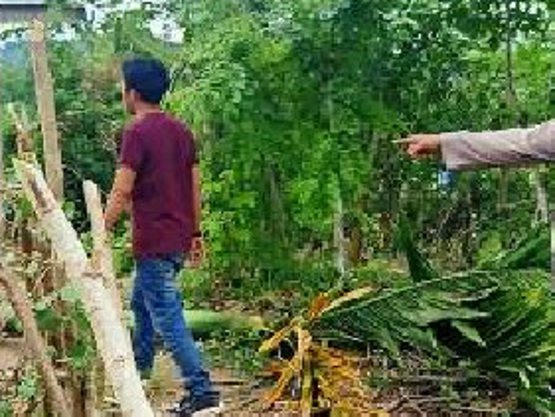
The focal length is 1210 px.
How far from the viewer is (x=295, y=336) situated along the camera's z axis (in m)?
6.70

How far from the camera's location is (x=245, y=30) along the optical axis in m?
7.28

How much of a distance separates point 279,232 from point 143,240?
216 cm

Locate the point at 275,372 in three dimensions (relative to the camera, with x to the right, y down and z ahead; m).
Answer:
(-0.01, 0.92, 6.79)

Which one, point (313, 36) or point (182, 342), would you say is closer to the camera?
point (182, 342)

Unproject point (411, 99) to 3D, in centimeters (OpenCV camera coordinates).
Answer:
(84, -69, 782)

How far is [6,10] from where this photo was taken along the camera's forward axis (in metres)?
13.8

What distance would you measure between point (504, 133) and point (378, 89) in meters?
2.86

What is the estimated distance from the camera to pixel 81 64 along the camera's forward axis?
15052mm

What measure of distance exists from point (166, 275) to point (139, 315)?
37 centimetres

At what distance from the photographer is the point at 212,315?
773 centimetres

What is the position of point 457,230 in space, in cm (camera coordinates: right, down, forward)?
(124, 15, 858)

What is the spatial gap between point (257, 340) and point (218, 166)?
1.39 m

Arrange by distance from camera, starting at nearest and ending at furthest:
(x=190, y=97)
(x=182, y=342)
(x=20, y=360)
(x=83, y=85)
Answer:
(x=20, y=360) < (x=182, y=342) < (x=190, y=97) < (x=83, y=85)

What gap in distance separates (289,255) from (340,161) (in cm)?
89

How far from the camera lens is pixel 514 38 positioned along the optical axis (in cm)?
762

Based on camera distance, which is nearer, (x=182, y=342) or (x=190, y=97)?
(x=182, y=342)

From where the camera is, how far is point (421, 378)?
6526mm

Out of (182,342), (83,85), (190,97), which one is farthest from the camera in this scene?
(83,85)

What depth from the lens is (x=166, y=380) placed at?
705 cm

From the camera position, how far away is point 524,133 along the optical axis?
4802 mm

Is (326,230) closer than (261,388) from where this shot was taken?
No

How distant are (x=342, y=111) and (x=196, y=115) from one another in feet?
3.07
